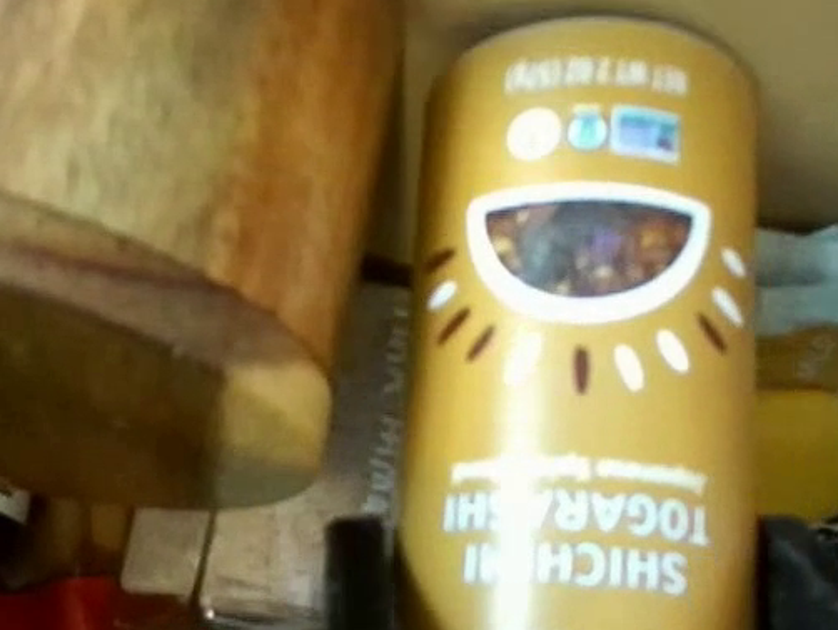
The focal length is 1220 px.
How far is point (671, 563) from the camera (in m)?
0.145
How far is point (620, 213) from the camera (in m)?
0.153
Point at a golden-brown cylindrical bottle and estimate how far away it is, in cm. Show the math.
Position in the image: (581, 416)
Opposite edges: (408, 438), (752, 438)
Size in the image = 752 - 408 = 344 px
Physical size ≈ 4.3 cm
Distance from the camera = focal length · physical size / size in the image = 1220 · 4.3 / 344 = 15.2 cm
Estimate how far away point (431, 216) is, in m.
0.167
